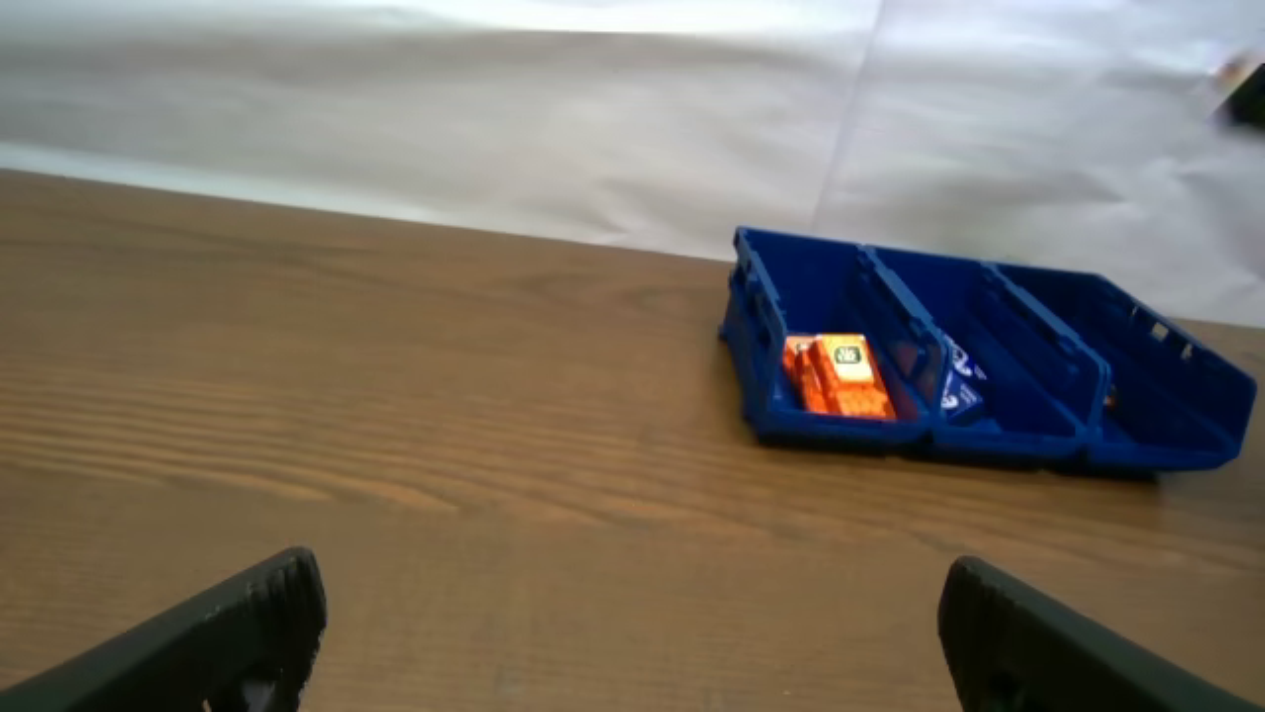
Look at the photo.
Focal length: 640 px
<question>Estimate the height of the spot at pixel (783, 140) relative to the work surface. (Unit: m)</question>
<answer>It's 0.121 metres up.</answer>
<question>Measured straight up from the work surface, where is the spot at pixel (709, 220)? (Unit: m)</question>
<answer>Its height is 0.040 metres.</answer>
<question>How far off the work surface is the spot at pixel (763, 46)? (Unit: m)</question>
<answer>It's 0.192 metres up.</answer>
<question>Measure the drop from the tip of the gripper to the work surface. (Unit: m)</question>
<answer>The tips are 0.164 metres up.</answer>
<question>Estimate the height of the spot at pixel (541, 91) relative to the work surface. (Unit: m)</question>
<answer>Its height is 0.132 metres.</answer>
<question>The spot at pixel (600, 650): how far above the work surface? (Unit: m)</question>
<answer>It's 0.000 metres up.</answer>
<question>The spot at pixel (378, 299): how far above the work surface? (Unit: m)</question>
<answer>Its height is 0.000 metres.</answer>
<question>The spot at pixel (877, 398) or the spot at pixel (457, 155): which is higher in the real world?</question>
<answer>It's the spot at pixel (457, 155).</answer>
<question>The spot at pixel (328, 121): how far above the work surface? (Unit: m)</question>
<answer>Its height is 0.082 metres.</answer>
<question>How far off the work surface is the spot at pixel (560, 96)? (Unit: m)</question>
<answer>It's 0.130 metres up.</answer>
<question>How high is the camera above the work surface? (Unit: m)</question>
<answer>It's 0.246 metres up.</answer>
